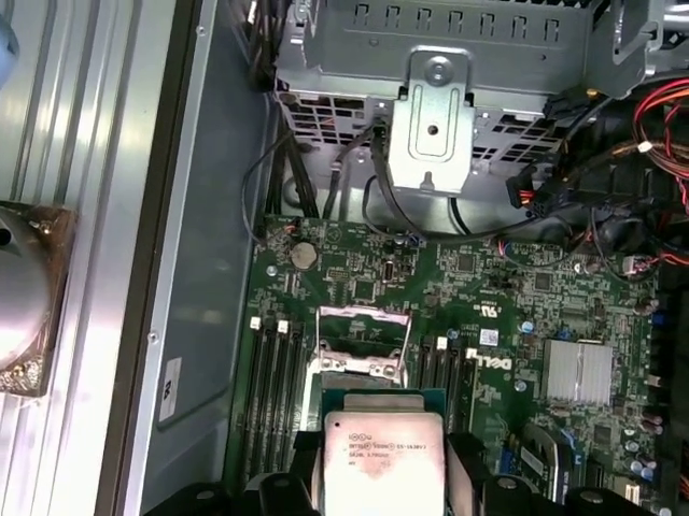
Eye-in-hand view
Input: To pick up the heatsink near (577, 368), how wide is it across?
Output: approximately 45 mm
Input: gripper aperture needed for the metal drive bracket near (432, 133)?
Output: approximately 47 mm
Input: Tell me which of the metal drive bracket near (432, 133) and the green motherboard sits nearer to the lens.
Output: the metal drive bracket
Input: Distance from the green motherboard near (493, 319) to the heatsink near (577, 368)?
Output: approximately 66 mm
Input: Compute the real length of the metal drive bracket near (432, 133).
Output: approximately 87 mm
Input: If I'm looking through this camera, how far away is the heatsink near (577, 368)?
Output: approximately 301 mm
